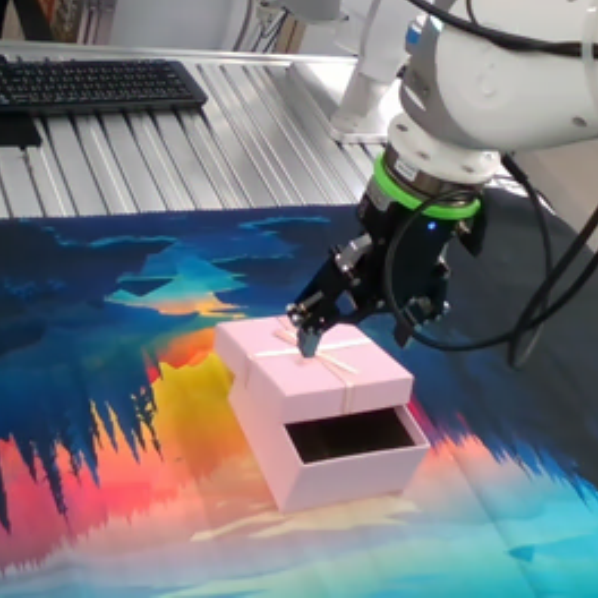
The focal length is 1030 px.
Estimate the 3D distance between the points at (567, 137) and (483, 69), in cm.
5.7
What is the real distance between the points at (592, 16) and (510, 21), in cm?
4.6
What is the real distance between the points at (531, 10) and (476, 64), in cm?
4.4
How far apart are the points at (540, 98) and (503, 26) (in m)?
0.043
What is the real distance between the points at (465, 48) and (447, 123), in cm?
17.8
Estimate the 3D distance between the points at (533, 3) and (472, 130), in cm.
8.0
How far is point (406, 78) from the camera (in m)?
0.762
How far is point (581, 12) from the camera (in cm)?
50.9
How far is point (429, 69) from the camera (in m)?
0.733
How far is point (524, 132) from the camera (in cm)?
54.7
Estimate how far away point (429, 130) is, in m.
0.746
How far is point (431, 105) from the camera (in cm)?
73.8
